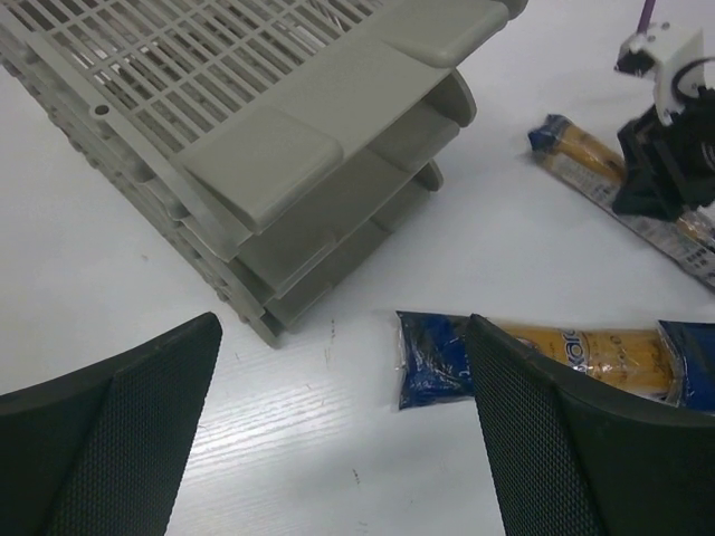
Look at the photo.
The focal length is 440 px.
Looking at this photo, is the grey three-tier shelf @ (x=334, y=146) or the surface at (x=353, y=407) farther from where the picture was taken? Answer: The surface at (x=353, y=407)
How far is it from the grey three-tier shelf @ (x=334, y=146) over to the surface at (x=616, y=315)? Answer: 14.5 in
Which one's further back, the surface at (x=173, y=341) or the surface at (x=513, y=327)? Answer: The surface at (x=513, y=327)
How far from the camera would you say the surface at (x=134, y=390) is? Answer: 3.7 in
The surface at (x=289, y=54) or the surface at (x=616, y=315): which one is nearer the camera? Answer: The surface at (x=289, y=54)
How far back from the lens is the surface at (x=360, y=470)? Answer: 14.7 in
